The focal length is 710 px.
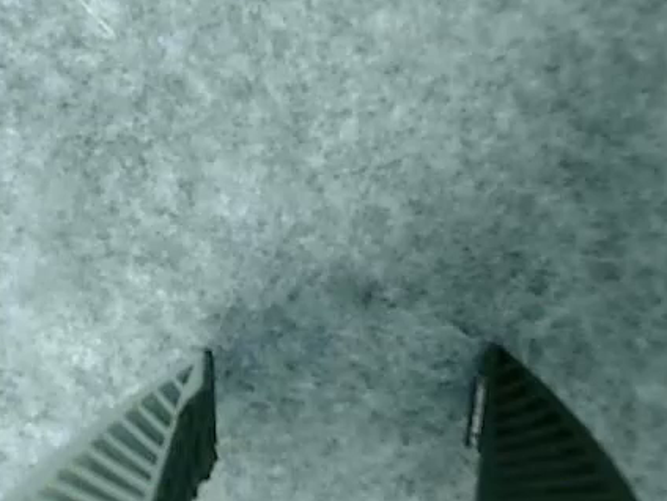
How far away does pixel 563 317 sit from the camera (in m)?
0.122

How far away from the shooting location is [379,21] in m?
0.108

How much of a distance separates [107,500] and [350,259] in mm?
54

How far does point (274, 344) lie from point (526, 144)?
52 mm

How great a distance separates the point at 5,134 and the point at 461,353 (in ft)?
0.273

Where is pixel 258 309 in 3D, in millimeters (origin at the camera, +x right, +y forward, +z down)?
(-13, 120, 10)

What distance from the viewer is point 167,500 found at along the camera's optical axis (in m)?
0.089

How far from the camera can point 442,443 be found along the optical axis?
0.419 feet

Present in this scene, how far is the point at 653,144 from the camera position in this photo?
0.115 meters

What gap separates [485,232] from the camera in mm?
118

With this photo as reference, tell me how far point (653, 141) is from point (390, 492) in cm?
7.3

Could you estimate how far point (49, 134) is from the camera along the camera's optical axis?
0.111 metres

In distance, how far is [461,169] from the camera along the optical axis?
0.377 ft

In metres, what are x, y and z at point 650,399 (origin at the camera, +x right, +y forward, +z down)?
(0.053, 0.126, 0.025)

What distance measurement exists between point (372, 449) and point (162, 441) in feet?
0.147

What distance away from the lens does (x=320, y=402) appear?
0.411ft

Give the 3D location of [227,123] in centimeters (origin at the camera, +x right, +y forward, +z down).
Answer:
(-1.7, 11.2, -2.0)

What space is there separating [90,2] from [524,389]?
88 millimetres
